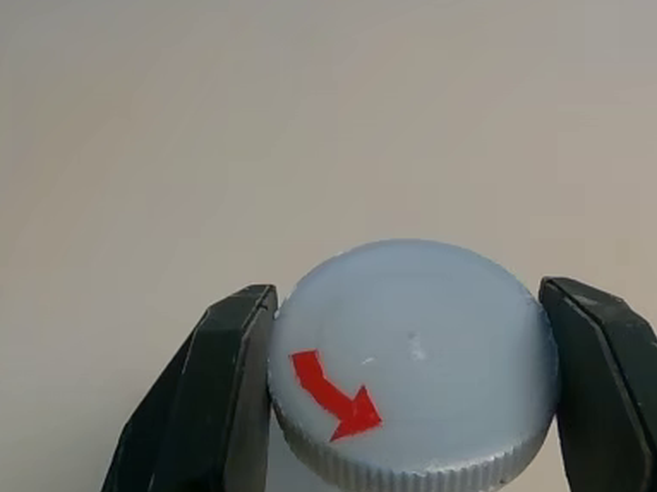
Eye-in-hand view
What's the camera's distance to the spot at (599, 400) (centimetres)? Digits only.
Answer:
9.7
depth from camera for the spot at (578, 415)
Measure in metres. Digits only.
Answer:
0.105
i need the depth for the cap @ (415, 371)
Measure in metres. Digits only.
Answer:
0.110
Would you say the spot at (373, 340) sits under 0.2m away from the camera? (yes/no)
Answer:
yes
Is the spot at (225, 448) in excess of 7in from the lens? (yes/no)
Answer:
no
